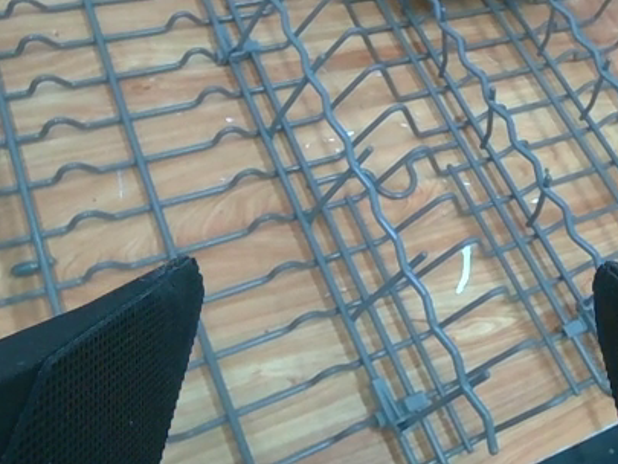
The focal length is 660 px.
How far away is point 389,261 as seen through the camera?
14.49 inches

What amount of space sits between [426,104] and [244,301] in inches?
6.95

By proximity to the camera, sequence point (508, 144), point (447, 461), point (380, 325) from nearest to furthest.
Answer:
point (447, 461)
point (380, 325)
point (508, 144)

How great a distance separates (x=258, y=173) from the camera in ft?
1.222

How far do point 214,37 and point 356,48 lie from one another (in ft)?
0.299

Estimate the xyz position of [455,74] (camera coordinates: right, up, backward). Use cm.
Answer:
(10.0, 10.8, -43.6)

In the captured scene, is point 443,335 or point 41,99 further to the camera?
point 41,99

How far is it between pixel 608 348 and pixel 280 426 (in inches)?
8.35

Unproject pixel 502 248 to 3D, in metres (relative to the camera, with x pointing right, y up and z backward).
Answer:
(0.114, -0.009, -0.377)

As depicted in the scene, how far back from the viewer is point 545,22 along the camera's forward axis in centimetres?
46.6

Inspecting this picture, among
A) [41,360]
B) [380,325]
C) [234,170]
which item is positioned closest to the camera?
[41,360]

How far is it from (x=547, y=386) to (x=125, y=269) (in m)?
0.228

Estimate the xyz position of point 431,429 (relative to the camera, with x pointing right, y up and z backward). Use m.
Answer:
(0.061, -0.097, -0.325)

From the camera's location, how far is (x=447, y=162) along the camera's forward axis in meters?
0.403

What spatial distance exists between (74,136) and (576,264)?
29.6 cm

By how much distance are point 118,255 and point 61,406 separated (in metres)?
0.256

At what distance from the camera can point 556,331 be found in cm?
36.3

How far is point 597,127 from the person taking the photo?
420 mm

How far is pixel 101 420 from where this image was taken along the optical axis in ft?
0.358

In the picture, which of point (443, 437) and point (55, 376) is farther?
point (443, 437)

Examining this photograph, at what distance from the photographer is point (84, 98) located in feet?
1.252

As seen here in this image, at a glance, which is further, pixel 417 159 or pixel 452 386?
pixel 417 159

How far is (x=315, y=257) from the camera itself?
36.1 centimetres
